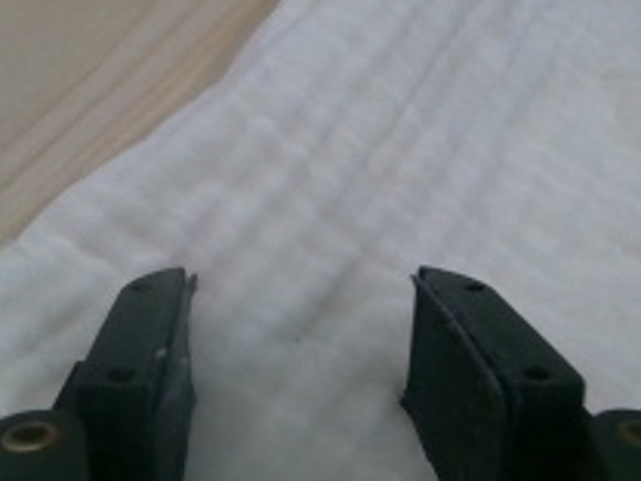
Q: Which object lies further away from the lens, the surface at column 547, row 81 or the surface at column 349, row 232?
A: The surface at column 547, row 81 is more distant.
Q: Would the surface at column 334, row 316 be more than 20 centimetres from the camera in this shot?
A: no
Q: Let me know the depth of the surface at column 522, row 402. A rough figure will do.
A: It's roughly 7 centimetres from the lens.
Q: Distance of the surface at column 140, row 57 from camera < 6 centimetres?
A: no
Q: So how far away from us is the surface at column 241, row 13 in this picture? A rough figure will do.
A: Close to 16 centimetres.
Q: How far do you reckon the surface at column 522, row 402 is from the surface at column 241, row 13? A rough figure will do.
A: It comes to 12 centimetres.
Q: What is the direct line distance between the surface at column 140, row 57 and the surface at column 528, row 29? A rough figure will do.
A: My estimate is 10 centimetres.
